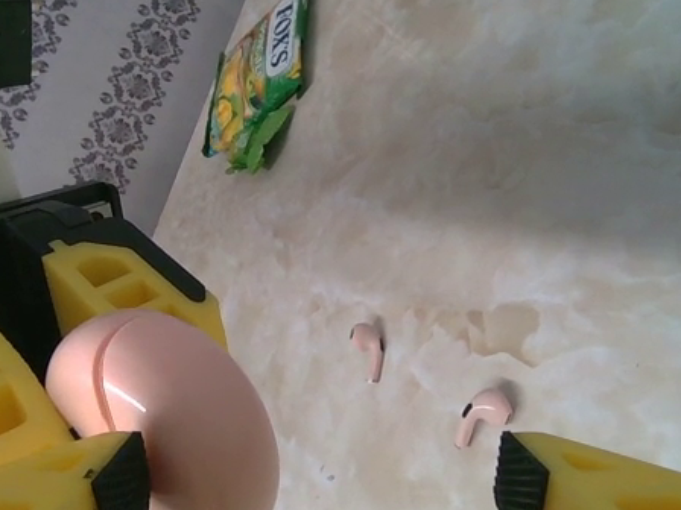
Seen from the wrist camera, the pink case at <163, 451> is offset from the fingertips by 1.0 inches left.
